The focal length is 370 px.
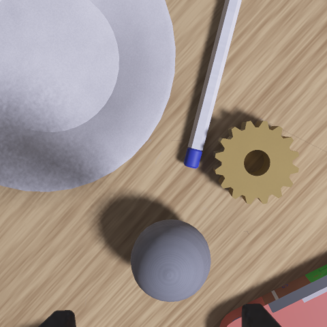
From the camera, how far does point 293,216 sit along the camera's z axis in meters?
0.22

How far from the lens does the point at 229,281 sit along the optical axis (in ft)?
0.73

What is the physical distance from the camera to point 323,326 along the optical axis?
21.9 centimetres

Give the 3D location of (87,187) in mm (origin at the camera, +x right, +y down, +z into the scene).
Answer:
(-44, 14, 222)

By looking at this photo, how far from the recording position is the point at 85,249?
226 mm

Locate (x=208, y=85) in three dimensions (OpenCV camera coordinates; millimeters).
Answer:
(25, -42, 204)

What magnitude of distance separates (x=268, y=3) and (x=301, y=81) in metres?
0.05

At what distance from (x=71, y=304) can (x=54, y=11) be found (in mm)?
169

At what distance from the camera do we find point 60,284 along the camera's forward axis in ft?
0.75

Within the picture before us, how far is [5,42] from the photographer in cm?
21.3

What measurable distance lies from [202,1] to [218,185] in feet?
0.34

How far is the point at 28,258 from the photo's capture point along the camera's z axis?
228mm

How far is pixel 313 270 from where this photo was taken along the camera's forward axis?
219mm

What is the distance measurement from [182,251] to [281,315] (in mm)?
86

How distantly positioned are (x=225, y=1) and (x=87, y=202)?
138mm

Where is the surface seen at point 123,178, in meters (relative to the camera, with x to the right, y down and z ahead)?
(-0.023, 0.009, 0.220)

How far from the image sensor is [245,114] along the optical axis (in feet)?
0.70
